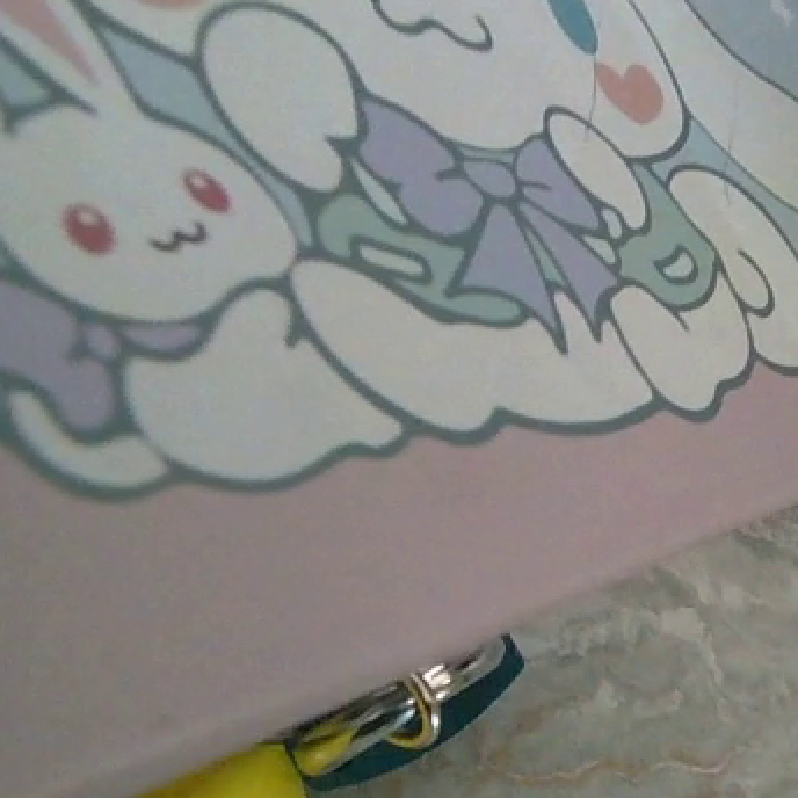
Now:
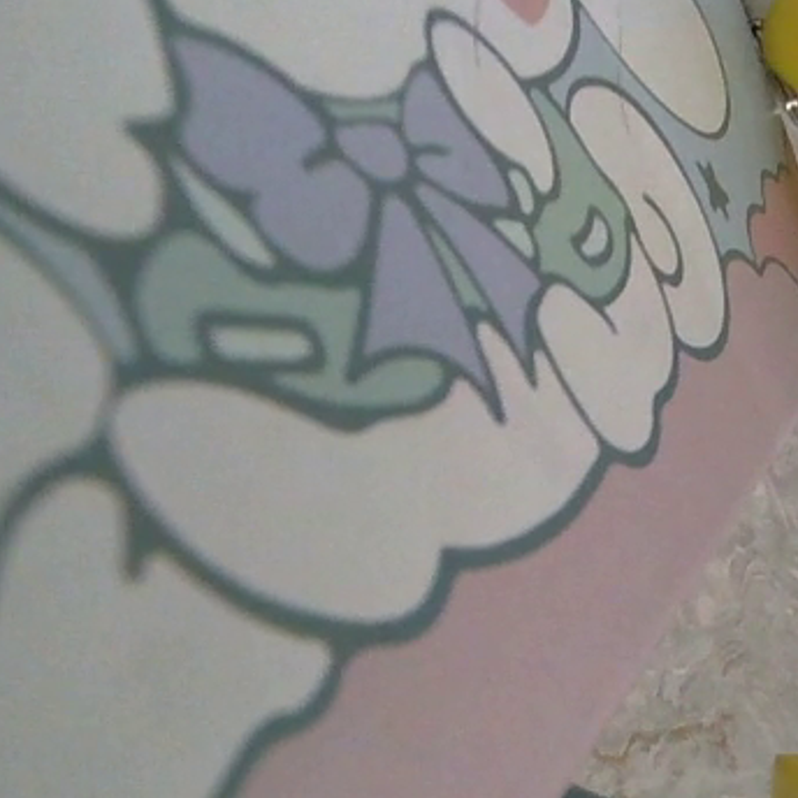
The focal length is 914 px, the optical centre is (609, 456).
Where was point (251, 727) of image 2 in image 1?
moved
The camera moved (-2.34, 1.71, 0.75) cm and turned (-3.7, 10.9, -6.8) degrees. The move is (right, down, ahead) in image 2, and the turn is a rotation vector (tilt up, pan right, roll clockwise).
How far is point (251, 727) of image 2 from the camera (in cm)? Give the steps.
Match in image 1: it moved, so can't triangulate
Depth ≈ 4.7 cm
